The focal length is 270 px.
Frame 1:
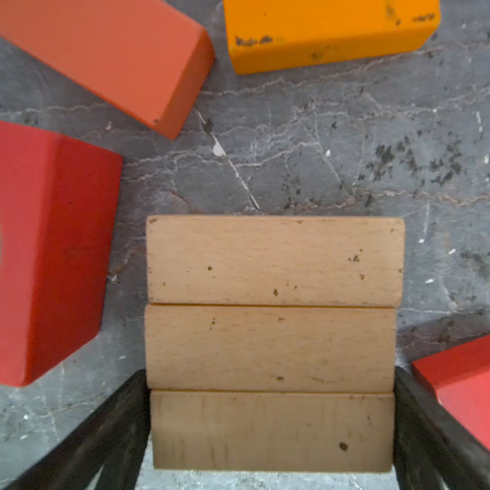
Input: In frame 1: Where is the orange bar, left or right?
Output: right
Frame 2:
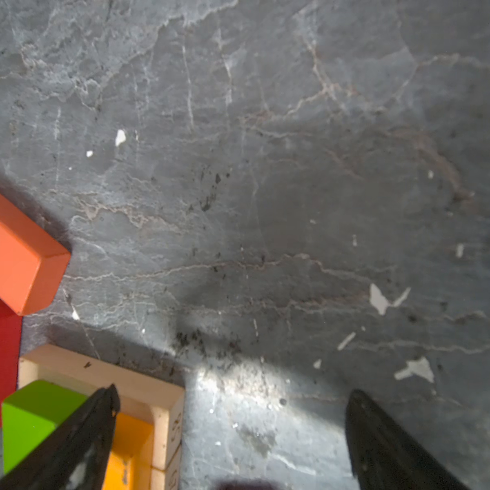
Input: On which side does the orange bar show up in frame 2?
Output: left
